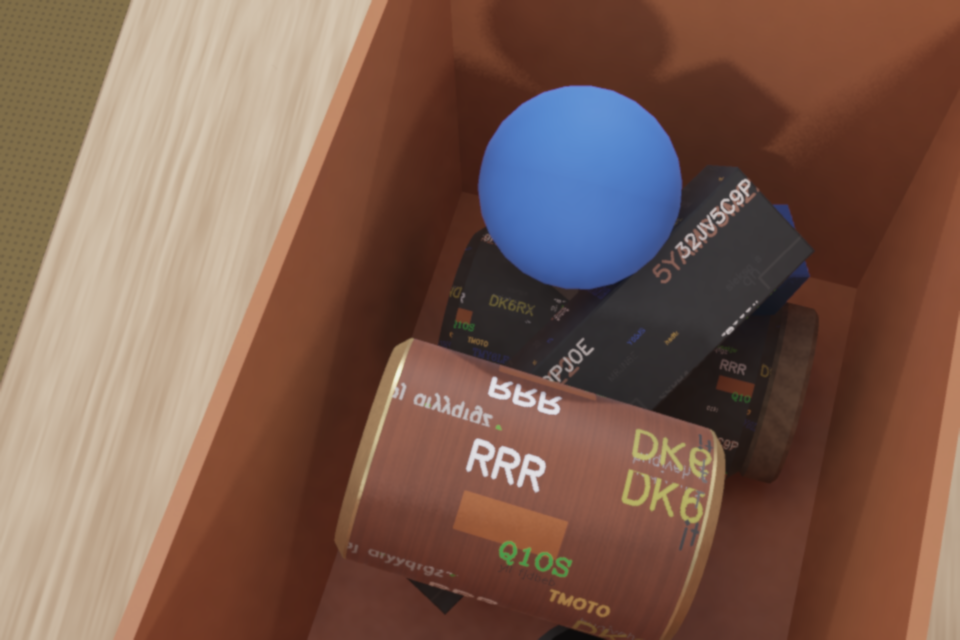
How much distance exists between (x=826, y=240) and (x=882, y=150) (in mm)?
77

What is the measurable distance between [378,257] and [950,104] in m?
0.217

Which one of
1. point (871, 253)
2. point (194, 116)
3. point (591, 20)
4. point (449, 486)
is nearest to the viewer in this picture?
point (449, 486)

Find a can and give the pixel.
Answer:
(532,495)

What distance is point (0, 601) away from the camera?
582 millimetres

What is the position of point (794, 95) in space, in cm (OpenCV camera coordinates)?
(11.9, -8.5, 52.0)

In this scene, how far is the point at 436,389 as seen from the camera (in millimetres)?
419

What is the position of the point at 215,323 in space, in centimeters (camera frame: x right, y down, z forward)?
(-12.2, 0.2, 63.6)

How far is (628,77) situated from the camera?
0.540 m

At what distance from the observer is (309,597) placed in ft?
1.814

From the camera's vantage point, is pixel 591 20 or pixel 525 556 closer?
pixel 525 556

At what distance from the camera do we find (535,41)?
537 millimetres

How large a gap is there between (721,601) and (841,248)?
164 mm

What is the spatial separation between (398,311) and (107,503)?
0.505 feet

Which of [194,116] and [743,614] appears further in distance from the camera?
[194,116]

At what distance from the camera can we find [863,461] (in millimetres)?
489

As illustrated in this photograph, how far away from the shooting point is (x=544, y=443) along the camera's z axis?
41.5 centimetres

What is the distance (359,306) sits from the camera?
0.509 meters
